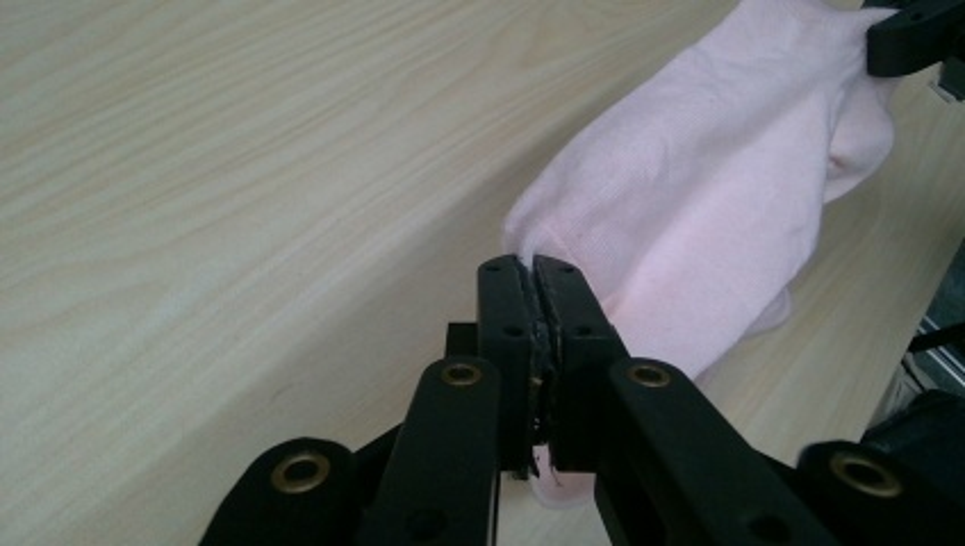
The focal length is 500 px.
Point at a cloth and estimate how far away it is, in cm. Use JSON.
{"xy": [674, 201], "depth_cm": 12.3}
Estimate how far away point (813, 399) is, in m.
0.222
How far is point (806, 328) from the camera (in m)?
0.238
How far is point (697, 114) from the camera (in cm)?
12.5
